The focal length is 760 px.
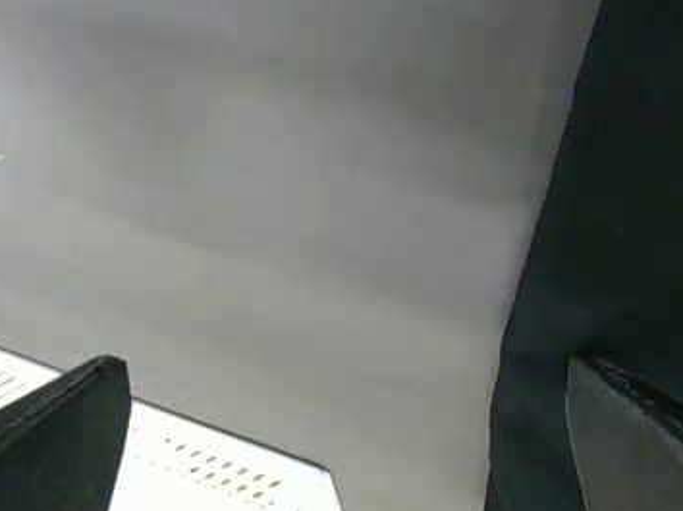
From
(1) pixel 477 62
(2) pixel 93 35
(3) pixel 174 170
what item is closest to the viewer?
(1) pixel 477 62

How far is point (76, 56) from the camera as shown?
0.14 metres

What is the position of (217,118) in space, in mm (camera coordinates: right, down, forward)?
(-23, -25, 138)

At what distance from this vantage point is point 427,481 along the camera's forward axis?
0.23 m

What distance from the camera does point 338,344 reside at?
18.7cm

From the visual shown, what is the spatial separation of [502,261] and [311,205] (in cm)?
3.8

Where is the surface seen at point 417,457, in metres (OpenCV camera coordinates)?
(0.023, 0.060, 0.222)

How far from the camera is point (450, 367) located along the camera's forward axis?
0.17 m

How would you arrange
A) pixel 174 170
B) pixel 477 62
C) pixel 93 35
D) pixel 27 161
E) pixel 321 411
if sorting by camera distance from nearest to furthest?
pixel 477 62
pixel 93 35
pixel 174 170
pixel 27 161
pixel 321 411

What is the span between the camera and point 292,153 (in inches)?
5.41

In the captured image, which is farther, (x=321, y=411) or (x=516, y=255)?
(x=321, y=411)

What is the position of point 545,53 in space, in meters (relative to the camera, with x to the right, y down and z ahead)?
(0.027, -0.027, 0.101)

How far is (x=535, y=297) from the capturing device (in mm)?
139

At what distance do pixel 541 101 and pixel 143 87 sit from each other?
7.3cm

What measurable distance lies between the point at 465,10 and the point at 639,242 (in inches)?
1.79

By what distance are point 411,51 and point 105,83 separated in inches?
2.56

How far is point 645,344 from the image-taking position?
133 millimetres

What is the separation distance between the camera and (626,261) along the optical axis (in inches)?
4.75

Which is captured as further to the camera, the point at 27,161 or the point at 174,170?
the point at 27,161

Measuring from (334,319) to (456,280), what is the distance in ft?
0.13

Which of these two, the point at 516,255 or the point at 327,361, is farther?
the point at 327,361

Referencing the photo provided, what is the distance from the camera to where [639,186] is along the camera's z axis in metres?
0.11

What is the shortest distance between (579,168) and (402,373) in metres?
0.09
